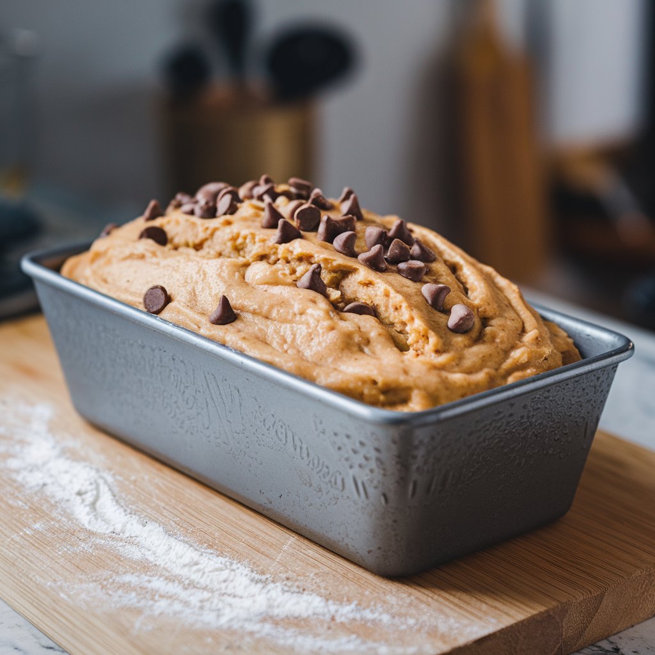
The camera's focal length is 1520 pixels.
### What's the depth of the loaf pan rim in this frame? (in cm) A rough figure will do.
about 54 cm

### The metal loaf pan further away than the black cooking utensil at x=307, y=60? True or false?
false

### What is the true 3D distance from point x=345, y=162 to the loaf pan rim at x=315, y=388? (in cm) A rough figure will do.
about 103 cm

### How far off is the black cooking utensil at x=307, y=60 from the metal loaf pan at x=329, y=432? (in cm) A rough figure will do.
about 75 cm

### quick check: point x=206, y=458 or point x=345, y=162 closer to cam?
point x=206, y=458

